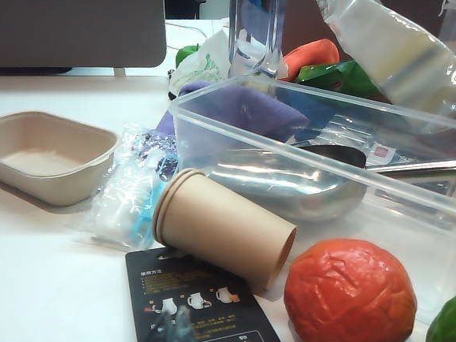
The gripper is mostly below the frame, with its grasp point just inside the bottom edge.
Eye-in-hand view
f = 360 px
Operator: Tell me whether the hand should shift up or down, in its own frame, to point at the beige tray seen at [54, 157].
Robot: Down.
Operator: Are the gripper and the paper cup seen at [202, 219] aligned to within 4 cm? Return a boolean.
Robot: False
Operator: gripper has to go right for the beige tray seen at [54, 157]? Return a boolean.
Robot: False
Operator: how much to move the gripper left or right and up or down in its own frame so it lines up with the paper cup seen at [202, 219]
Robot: 0.002 m right; 0.075 m down.
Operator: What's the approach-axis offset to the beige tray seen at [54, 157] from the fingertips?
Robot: Roughly 0.350 m.
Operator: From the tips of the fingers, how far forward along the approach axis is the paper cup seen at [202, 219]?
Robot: Approximately 0.160 m.
